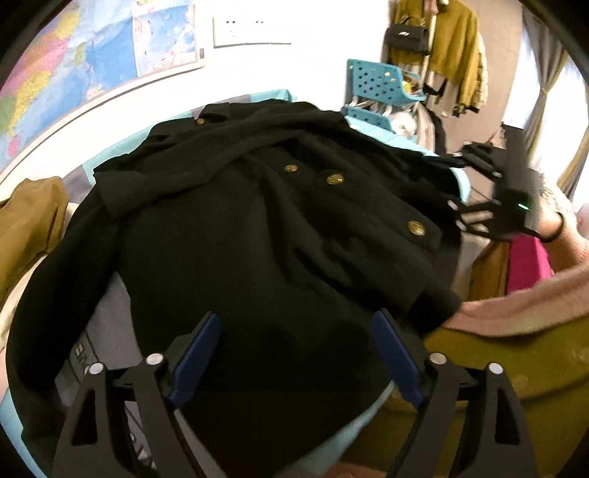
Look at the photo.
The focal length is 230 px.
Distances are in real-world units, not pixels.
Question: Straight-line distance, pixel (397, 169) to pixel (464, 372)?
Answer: 27.2cm

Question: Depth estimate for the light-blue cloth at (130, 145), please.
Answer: 30.1cm

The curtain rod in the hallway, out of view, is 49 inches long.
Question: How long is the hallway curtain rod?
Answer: 49 inches

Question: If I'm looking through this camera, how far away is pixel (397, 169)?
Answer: 26.7cm

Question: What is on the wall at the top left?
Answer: It is a colorful map.

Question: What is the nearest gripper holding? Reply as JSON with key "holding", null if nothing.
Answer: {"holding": null}

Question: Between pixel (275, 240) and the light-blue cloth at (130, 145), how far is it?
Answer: 36.6cm

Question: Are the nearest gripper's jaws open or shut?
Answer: The jaws are open.

